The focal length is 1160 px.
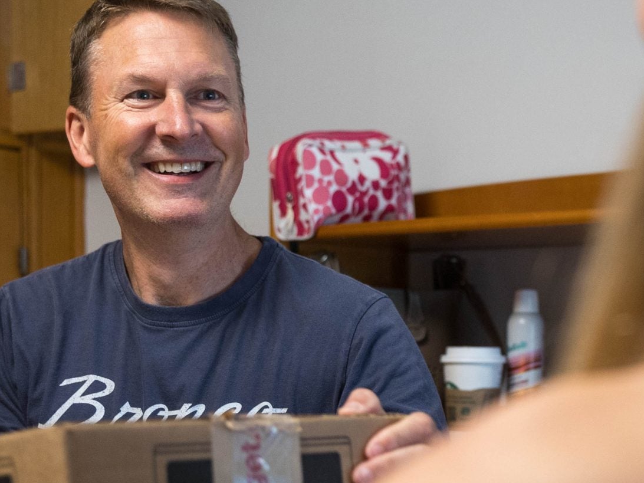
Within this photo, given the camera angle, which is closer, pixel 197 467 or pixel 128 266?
pixel 197 467

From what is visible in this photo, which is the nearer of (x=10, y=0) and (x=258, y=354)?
(x=258, y=354)

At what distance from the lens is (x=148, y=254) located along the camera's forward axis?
4.87 feet

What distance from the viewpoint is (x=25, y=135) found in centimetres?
306

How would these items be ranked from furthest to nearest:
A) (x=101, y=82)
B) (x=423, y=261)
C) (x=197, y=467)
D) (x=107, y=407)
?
1. (x=423, y=261)
2. (x=101, y=82)
3. (x=107, y=407)
4. (x=197, y=467)

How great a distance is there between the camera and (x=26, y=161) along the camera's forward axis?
10.0 feet

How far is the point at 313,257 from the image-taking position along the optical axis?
225cm

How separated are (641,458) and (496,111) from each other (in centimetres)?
210

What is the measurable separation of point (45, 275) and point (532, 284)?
1038mm

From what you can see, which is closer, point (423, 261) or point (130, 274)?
point (130, 274)

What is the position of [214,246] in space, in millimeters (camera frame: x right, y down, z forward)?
(-137, 6, 1480)

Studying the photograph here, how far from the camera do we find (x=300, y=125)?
2.75 m

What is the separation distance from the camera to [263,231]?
9.12ft

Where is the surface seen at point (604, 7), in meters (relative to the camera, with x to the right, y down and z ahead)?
(0.55, -0.45, 2.21)

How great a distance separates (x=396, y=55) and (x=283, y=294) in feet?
4.02

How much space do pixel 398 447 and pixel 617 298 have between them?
1.42 ft

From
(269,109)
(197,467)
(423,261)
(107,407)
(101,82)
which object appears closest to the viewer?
(197,467)

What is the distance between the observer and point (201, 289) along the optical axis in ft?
4.81

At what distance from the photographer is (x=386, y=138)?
231cm

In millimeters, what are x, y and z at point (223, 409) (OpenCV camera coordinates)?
(-114, 194, 1340)

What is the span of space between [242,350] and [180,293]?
123 mm

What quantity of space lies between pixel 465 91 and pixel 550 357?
0.64 metres

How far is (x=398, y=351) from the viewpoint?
1369mm
